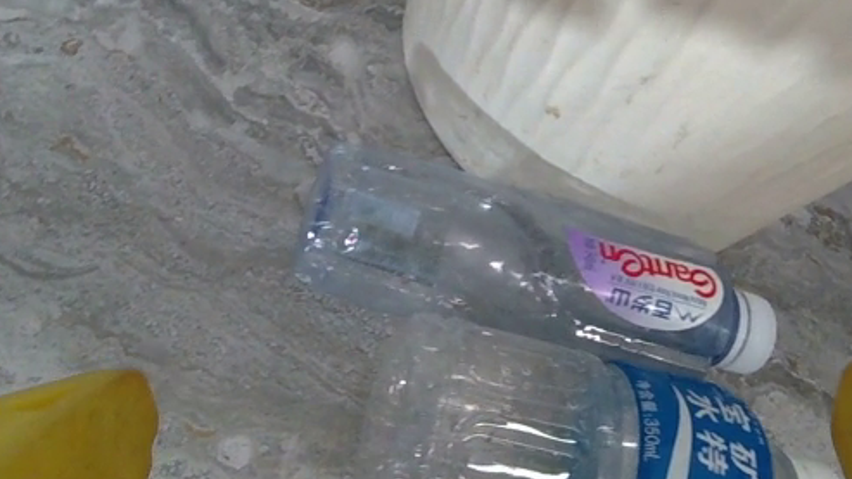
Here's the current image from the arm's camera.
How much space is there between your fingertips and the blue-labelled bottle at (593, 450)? 0.117 metres
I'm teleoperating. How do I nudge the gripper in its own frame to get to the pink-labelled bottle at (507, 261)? 0.006 metres to the right; 0.062 metres down; 0.122 metres forward
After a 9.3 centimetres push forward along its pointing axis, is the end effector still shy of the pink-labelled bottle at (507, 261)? yes
